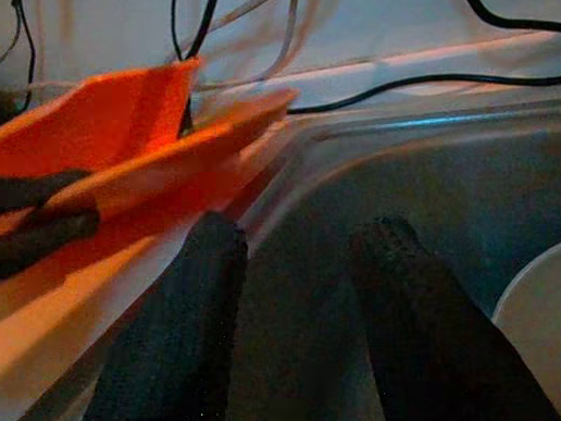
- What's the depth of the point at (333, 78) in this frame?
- That's 40.2 centimetres.
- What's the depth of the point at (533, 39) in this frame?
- That's 33.1 centimetres.
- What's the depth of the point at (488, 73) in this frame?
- That's 34.9 centimetres.
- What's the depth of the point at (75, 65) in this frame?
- That's 50.5 centimetres.
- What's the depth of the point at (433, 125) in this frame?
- That's 30.7 centimetres.
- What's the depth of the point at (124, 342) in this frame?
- That's 6.6 centimetres.
